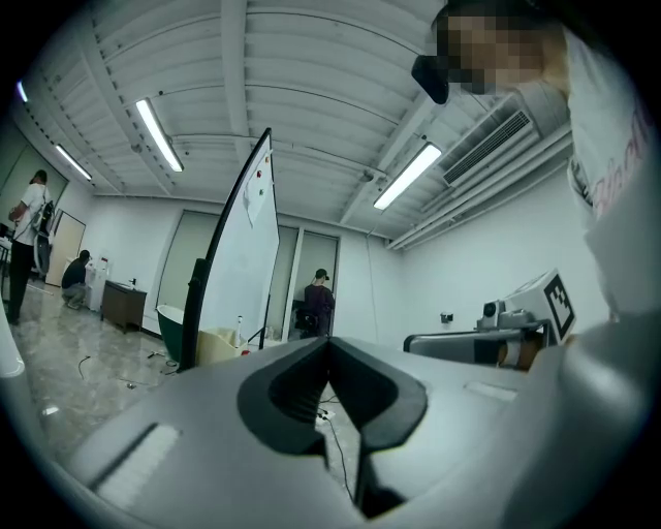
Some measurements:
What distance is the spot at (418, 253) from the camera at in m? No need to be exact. Roughly 3.0 m from the viewpoint.
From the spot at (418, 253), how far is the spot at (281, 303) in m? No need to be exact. 2.8 m
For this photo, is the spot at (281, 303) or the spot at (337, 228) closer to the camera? The spot at (281, 303) is nearer.
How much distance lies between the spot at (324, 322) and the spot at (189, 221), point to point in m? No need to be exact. The distance is about 3.4 m.
